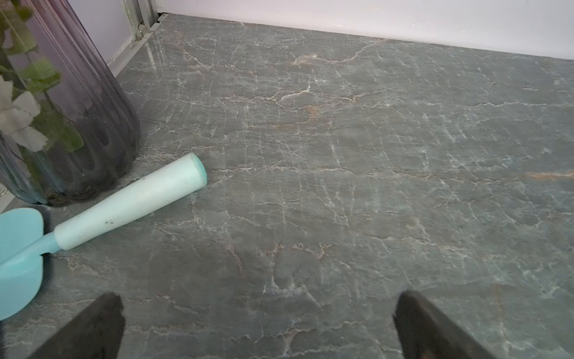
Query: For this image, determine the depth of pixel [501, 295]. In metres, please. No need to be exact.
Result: 0.20m
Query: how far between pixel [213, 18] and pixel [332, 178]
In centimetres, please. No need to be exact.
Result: 30cm
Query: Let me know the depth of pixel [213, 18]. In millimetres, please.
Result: 380mm
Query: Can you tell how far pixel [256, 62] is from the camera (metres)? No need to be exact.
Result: 0.33m
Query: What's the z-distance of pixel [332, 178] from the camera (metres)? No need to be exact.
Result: 0.24m
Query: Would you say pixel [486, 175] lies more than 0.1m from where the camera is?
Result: Yes
